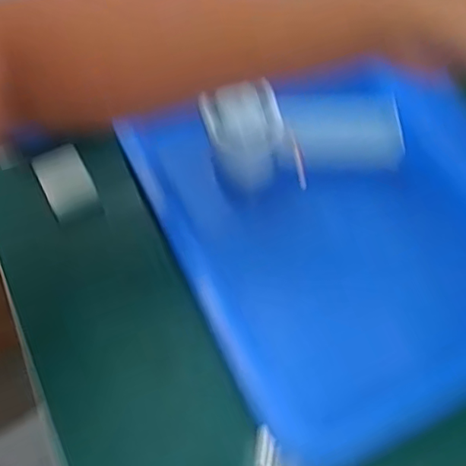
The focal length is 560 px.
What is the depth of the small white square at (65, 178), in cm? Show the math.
Edges: (51, 150), (81, 215)
Actual size ≈ 5.8 cm
Size in the image = √((81 − 51)² + (215 − 150)²) = 72 px
Depth = focal length × actual size / size in the image = 560 × 5.8 / 72 = 45.1 cm
